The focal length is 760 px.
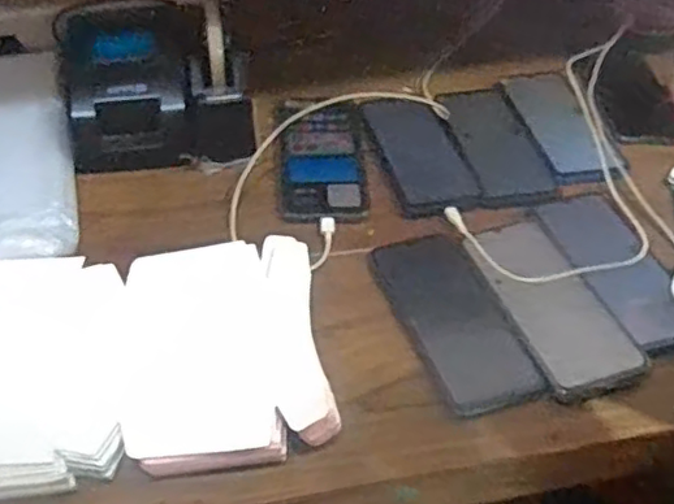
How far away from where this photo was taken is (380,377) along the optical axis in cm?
57.2

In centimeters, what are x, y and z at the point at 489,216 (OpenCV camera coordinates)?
(13.4, -3.3, 69.6)

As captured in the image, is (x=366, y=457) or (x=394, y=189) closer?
(x=366, y=457)

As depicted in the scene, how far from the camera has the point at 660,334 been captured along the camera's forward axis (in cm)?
61.5

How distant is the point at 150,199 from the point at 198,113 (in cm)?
9.7

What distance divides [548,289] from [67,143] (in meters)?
0.440

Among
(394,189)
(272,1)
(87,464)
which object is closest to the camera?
(87,464)

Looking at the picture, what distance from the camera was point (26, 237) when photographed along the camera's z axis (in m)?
0.621

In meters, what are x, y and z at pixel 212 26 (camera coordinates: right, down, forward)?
(-0.120, -0.217, 0.719)

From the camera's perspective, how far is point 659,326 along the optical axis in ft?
2.036

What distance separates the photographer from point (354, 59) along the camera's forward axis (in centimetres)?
100.3

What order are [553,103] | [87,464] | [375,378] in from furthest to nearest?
[553,103] → [375,378] → [87,464]

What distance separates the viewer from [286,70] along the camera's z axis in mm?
1006

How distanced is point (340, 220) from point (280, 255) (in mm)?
102

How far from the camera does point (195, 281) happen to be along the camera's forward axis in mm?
595

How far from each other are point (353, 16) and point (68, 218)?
50.3 cm

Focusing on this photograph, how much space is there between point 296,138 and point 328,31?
30.9cm

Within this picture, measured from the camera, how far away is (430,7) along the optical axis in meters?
0.964

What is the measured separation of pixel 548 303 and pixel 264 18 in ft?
1.815

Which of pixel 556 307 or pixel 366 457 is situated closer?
pixel 366 457

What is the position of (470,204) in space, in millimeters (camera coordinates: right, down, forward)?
(118, -44, 704)

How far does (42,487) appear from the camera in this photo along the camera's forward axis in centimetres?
48.0
